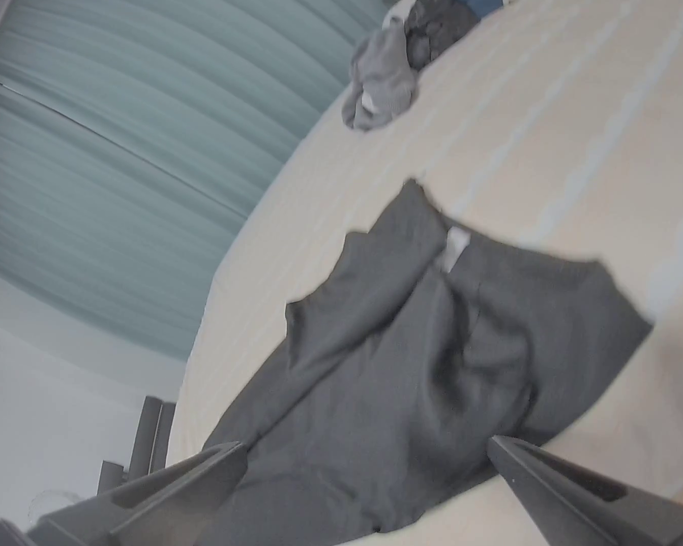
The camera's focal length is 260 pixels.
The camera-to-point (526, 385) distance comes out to 3.6 inches.
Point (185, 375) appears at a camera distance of 35.1 inches.
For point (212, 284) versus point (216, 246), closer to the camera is point (212, 284).
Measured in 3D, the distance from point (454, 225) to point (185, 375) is 42.3 inches.
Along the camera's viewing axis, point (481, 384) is 4.2 inches out.
